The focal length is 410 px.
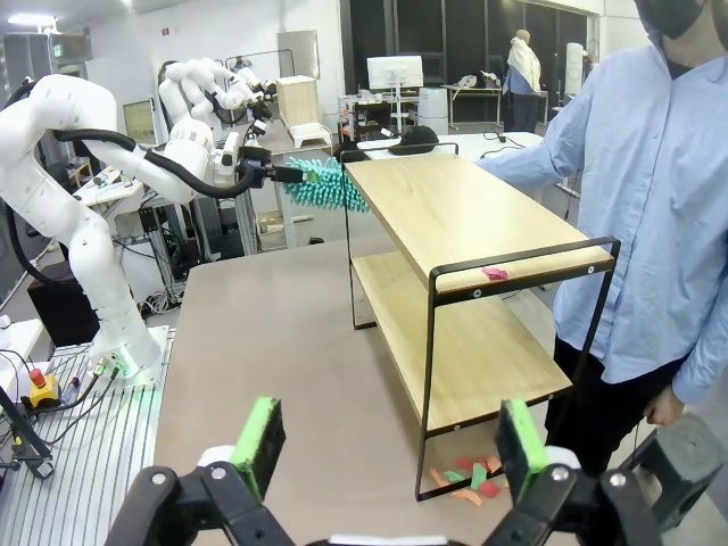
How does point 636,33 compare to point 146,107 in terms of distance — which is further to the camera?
point 636,33

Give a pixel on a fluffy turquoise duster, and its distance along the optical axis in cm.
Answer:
(327, 185), 88.9 cm

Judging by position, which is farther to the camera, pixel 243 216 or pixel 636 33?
pixel 636 33

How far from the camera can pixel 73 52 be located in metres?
3.736

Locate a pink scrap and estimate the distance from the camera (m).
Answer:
(495, 272), 0.339 m

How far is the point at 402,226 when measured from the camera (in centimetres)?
43.4

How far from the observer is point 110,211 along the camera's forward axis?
7.081ft

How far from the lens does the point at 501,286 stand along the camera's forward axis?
13.10 inches

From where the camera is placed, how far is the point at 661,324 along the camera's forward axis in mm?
553

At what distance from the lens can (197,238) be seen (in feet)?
7.871

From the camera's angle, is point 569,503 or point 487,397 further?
point 487,397

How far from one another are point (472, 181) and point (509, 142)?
5.990 feet

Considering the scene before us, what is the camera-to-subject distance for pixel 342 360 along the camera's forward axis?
2.491ft

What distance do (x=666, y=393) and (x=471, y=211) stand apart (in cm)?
53.9

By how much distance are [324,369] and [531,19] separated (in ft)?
21.359

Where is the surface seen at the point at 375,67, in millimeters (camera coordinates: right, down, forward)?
(151, -2396, 4157)

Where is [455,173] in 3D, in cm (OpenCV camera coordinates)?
(13.8, -16.2, 58.3)

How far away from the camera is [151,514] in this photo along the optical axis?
78 mm

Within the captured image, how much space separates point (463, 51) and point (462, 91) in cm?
75.2
